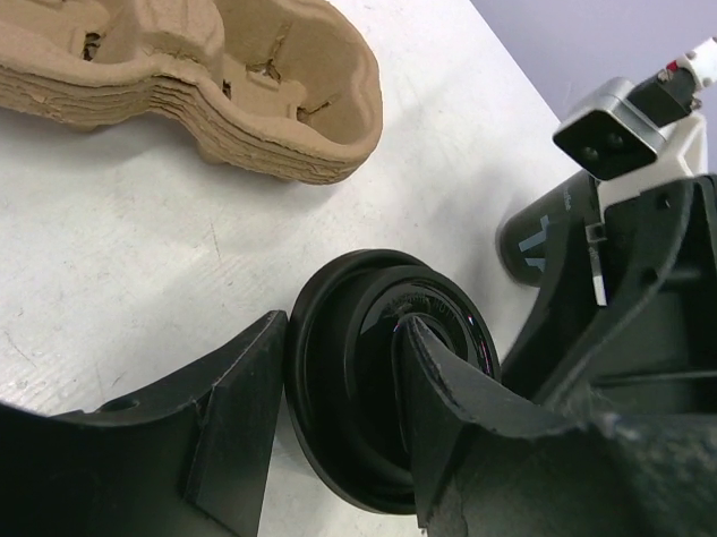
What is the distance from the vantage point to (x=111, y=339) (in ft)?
0.596

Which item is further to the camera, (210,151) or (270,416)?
(210,151)

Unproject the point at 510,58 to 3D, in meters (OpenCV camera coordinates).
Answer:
(0.156, -0.215, 0.457)

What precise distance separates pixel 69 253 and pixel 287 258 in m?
0.100

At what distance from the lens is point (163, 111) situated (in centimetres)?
18.6

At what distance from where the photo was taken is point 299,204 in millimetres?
254

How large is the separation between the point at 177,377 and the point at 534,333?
16.5cm

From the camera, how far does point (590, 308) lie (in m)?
0.209

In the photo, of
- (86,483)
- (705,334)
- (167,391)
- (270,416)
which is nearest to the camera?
(86,483)

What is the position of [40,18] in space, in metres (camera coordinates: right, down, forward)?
(-0.130, -0.102, 0.181)

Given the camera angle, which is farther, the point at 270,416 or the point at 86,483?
the point at 270,416

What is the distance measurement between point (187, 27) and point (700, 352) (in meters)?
0.234

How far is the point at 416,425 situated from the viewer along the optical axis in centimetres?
10.4

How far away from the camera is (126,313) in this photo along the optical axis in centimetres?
18.8

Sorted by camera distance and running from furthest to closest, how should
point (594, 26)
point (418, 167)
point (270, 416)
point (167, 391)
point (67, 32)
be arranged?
point (594, 26) > point (418, 167) > point (67, 32) > point (270, 416) > point (167, 391)

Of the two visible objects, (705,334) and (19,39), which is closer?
(19,39)

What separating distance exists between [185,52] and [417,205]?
0.177 meters

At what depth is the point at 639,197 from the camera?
194 mm

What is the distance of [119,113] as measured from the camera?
17.1 cm

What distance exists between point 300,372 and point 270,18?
18.7cm

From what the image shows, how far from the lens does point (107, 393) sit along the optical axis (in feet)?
0.575

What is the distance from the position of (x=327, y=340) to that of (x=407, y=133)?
9.42 inches

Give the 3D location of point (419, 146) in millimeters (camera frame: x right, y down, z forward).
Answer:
(45, -90, 330)
